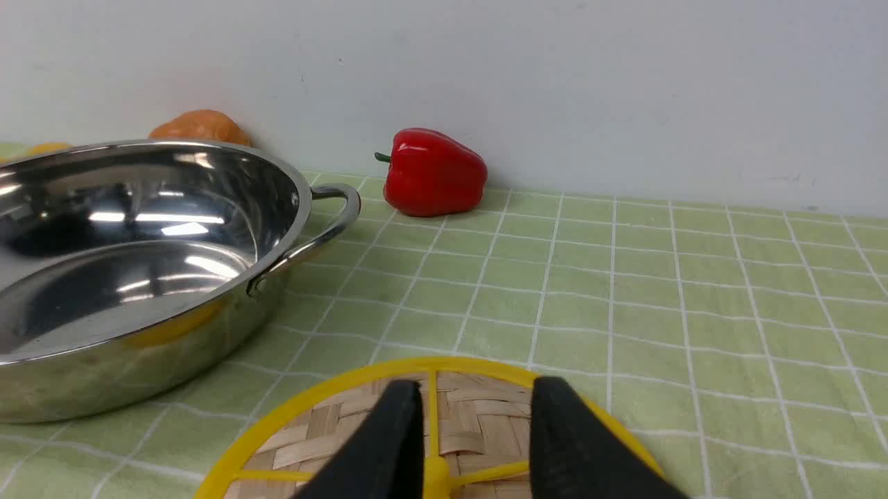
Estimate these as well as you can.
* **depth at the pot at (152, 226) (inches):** 19.2
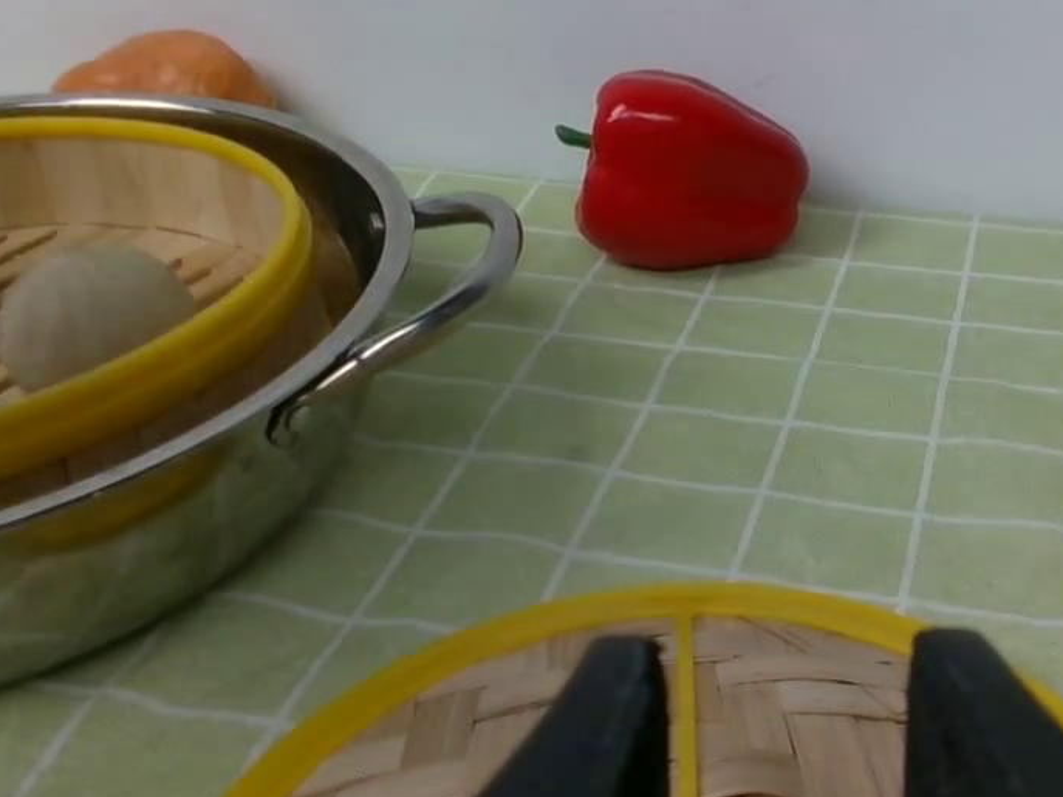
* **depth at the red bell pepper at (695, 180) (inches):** 20.1
